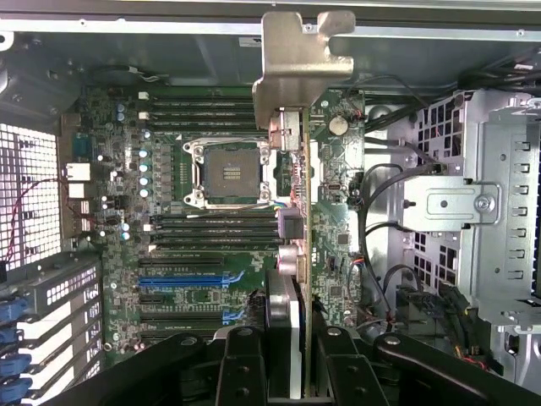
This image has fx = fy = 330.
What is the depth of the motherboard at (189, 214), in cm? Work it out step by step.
Actual size ≈ 28.6 cm
Edge pixels: (82, 228), (351, 194)
Size in pixels = √((351 - 82)² + (228 - 194)²) = 271 px
Depth = focal length · actual size / size in pixels = 330 · 28.6 / 271 = 34.8 cm
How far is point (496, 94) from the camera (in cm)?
28.3
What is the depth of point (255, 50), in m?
0.253
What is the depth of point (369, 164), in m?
0.369
